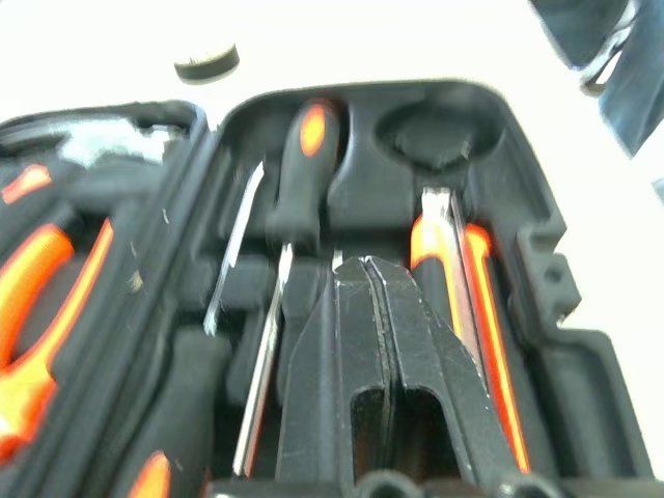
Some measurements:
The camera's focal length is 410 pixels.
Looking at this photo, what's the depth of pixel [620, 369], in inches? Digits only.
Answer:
4.1
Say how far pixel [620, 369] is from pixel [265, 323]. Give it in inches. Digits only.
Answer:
4.1
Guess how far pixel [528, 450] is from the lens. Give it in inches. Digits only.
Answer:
4.0
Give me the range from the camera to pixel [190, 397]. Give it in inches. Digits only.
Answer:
4.8
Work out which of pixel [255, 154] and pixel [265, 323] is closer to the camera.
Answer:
pixel [265, 323]
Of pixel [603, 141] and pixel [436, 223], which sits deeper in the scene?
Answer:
pixel [603, 141]
